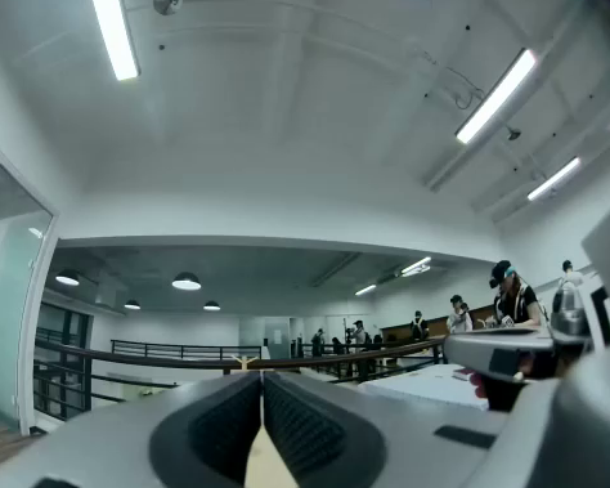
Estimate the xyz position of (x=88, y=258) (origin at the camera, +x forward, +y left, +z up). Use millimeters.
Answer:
(2782, 4969, -102)

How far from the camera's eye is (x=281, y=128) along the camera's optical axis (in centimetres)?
225.2

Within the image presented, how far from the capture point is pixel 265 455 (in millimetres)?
422

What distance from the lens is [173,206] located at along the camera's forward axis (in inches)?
62.85

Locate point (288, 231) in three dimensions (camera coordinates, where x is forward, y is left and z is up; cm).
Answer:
(185.2, 15.0, 12.4)

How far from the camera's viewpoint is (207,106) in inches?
70.33

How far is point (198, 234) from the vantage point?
5.103 feet

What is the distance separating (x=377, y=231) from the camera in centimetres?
223.1

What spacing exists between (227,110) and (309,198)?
54.21 inches

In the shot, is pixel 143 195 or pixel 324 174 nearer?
pixel 143 195

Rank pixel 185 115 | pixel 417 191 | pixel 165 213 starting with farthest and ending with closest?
pixel 417 191 → pixel 185 115 → pixel 165 213

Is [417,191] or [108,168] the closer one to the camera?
[108,168]

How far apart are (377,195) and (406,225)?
525 millimetres

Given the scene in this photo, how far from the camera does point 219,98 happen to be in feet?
5.78

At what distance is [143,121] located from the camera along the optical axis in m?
1.56

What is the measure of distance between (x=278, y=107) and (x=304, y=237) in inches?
60.36

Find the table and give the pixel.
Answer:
(268, 470)

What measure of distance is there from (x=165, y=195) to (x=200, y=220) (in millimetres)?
516
